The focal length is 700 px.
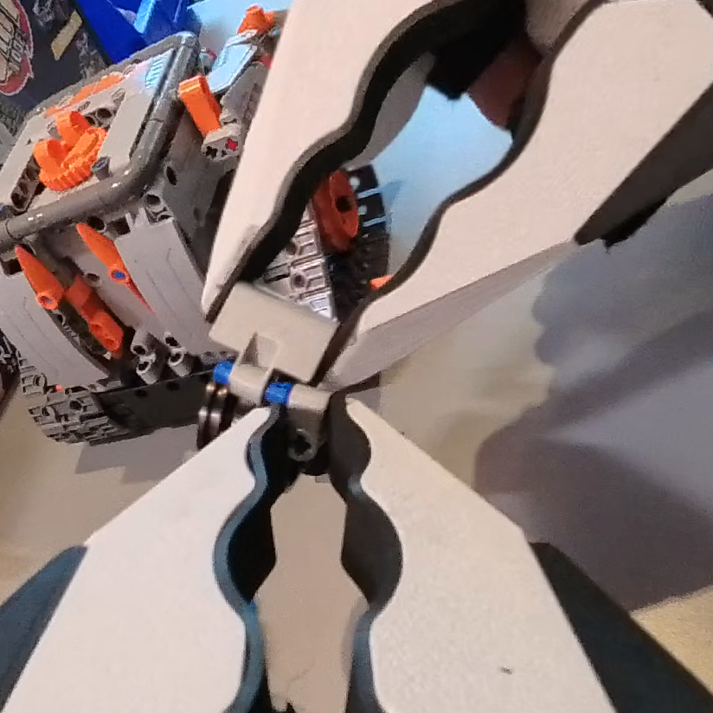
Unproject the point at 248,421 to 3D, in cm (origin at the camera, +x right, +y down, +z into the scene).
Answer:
(-1.9, 1.3, 12.1)

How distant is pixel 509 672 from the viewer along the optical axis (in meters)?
0.071

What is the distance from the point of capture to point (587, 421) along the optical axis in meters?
0.241

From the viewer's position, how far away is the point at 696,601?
188 millimetres

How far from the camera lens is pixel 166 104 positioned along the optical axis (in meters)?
0.252

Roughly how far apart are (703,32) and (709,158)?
21mm

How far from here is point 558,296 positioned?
285mm

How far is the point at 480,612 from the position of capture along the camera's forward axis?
0.080m

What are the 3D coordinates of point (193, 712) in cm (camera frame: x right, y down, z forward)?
(-1.7, 3.7, 6.5)

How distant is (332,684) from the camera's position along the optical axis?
207mm

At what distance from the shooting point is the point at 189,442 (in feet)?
1.014

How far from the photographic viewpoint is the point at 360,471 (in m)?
0.112

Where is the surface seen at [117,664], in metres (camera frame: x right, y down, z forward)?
(-0.026, 0.034, 0.070)
